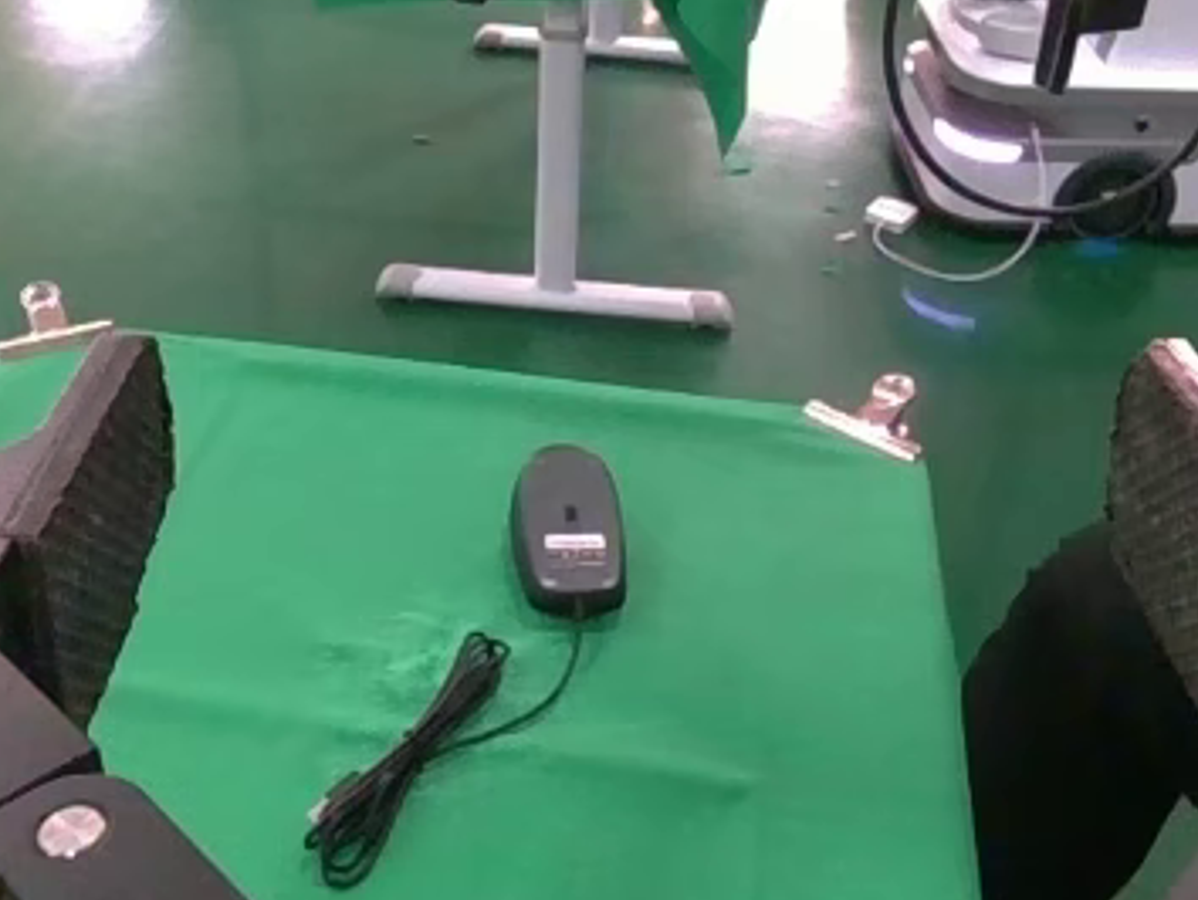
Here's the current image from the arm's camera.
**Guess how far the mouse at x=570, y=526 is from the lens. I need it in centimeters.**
Roughly 85.1 cm.

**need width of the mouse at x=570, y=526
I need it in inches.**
Roughly 2.5 in.

